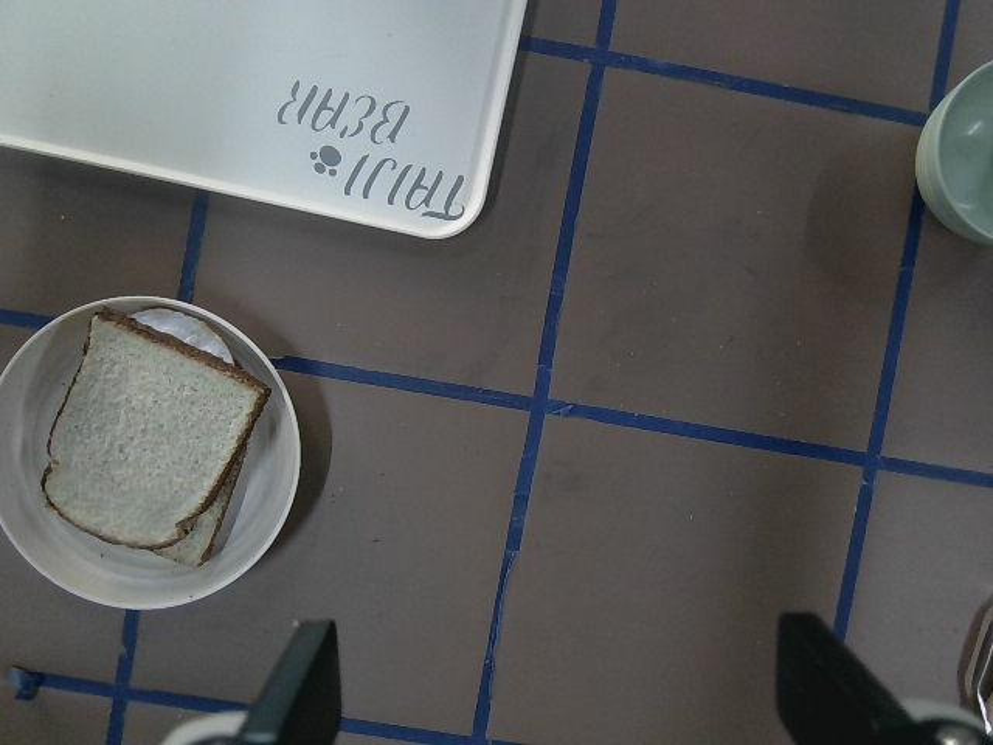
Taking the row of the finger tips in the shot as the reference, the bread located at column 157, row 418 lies above it.
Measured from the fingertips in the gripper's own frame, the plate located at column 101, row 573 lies 275 millimetres to the left, 109 millimetres down and 302 millimetres forward.
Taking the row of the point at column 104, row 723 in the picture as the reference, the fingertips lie above it.
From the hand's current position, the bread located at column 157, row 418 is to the left.
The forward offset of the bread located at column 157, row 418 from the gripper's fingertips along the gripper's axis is 280 millimetres.
